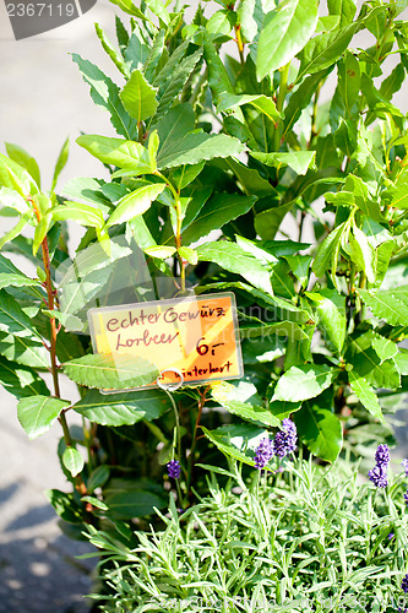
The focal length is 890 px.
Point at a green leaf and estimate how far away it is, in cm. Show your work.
Position in the image: (110, 372)
Edges: (64, 369), (157, 373)
Size in the image = √((157 − 64)² + (373 − 369)²) = 93 px
True size ≈ 6.7 cm
Distance = focal length × true size ÷ size in the image = 890 × 6.7 ÷ 93 = 64.1 cm
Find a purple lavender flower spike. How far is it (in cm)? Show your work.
Position in the image: (286, 439)
Edges: (279, 456), (290, 419)
Size in the image = √((290 − 279)² + (456 − 419)²) = 39 px
True size ≈ 2.9 cm
Distance = focal length × true size ÷ size in the image = 890 × 2.9 ÷ 39 = 66.2 cm
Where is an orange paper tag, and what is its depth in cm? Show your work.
Position in the image: (174, 336)
Edges: (90, 325), (239, 345)
Size in the image = √((239 − 90)² + (345 − 325)²) = 150 px
True size ≈ 11.2 cm
Distance = focal length × true size ÷ size in the image = 890 × 11.2 ÷ 150 = 66.5 cm
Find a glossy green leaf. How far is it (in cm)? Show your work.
Position in the image: (123, 407)
Edges: (74, 410), (169, 405)
Size in the image = √((169 − 74)² + (410 − 405)²) = 95 px
True size ≈ 7.3 cm
Distance = focal length × true size ÷ size in the image = 890 × 7.3 ÷ 95 = 68.4 cm
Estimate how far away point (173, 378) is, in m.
0.670
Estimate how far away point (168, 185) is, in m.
0.627
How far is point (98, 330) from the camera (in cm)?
65.3
